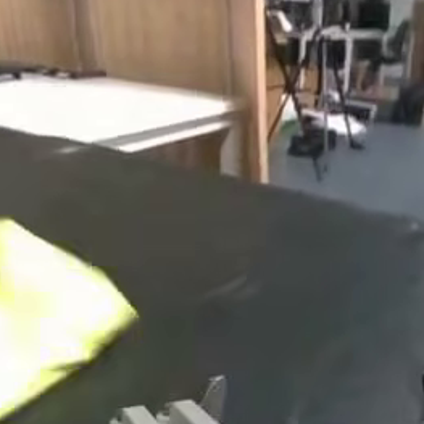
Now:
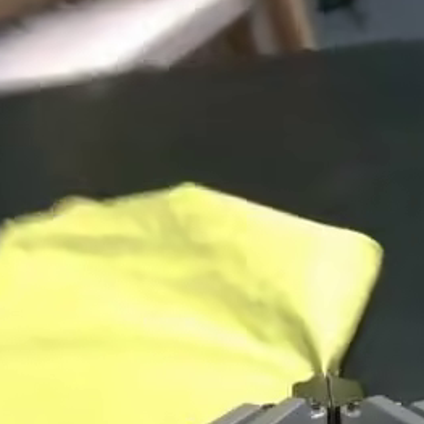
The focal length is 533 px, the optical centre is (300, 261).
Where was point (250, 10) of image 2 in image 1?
[222, 133]
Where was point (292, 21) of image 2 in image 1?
[256, 155]
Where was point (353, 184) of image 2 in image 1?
[247, 291]
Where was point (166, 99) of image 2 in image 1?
[124, 181]
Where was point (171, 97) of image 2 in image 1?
[129, 181]
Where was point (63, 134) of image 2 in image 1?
[23, 180]
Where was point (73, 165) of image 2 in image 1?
[22, 207]
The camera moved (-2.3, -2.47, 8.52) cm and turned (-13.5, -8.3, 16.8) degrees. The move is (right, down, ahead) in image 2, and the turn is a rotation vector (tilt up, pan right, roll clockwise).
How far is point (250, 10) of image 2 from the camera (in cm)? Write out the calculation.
Same point in image 1: (222, 133)
Lens distortion: small
With the camera's turn undone = (222, 133) rotated by (13.5, 8.3, -16.8) degrees = (241, 14)
Disparity in x = 241 - 250 = -9 px, too small to triangulate
Depth ≈ 120.6 cm
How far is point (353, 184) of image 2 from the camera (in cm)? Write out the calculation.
Same point in image 1: (247, 291)
Lens distortion: small
With the camera's turn undone = (247, 291) rotated by (13.5, 8.3, -16.8) degrees = (316, 169)
Disparity in x = 316 - 353 = -37 px
Pixels from centre = 316 - 300 = 16 px
Depth = (focal length * move right - pixels from centre * move ahead) / disparity = (533 * (-2.3) - 16 * 8.52) / (-37) = (-1225.9 - 136.32) / (-37) = -1362.22 / (-37) = 36.8 cm
